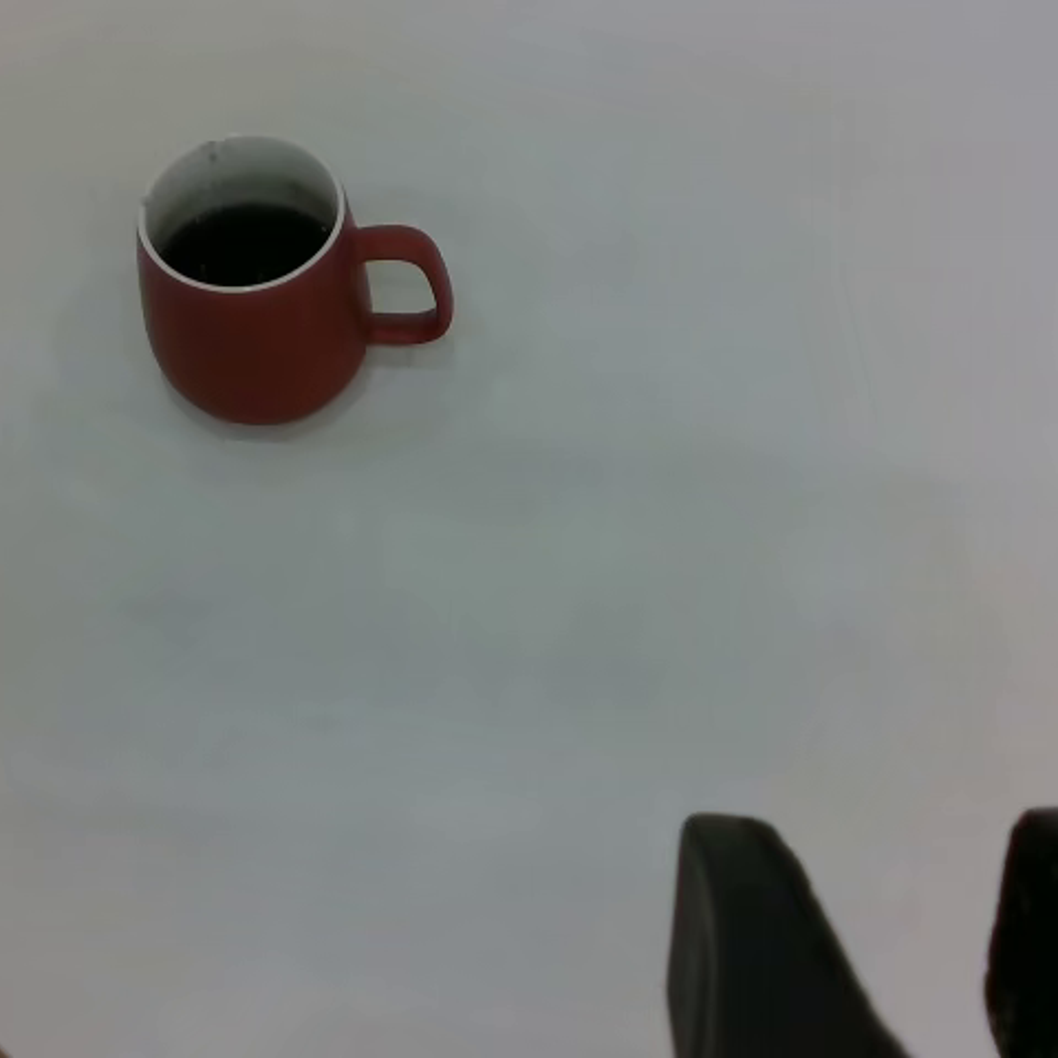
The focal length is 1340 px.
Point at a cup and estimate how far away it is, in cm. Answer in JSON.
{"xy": [252, 309], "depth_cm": 50.5}
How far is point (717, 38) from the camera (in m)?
0.705
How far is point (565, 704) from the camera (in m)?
0.516
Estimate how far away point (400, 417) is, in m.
0.585
